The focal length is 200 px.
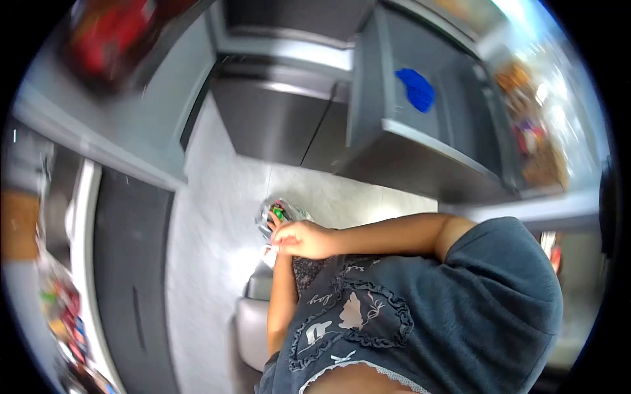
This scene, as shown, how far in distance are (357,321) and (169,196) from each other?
1.332 metres

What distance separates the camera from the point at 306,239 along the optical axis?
1.114ft

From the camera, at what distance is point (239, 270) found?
131.6cm

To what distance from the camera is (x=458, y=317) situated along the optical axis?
4.45 inches

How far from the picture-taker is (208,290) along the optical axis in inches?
49.44

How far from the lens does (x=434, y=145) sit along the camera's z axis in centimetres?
21.6

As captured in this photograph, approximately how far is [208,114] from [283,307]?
4.330 feet

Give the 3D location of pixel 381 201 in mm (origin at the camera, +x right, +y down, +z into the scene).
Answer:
(539, -36, 1400)

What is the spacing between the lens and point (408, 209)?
53.63 inches

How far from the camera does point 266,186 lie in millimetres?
1307

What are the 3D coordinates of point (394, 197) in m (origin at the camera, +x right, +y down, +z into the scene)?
(0.658, -0.071, 1.428)

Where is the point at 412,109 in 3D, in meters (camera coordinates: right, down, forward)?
(0.301, -0.277, 0.469)

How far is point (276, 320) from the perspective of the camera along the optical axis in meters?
0.370

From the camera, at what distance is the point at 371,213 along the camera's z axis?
135.4 centimetres
